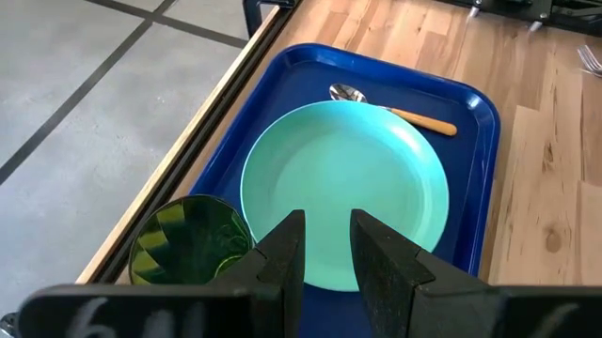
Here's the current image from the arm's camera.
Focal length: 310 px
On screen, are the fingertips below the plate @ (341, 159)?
yes
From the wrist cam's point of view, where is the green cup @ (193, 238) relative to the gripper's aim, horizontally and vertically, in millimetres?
112 mm to the left and 99 mm down
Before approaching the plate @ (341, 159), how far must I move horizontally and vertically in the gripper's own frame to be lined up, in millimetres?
42 mm to the right and 73 mm down
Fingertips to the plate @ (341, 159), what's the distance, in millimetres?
~319 mm
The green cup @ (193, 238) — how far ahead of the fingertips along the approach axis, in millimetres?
~146 mm
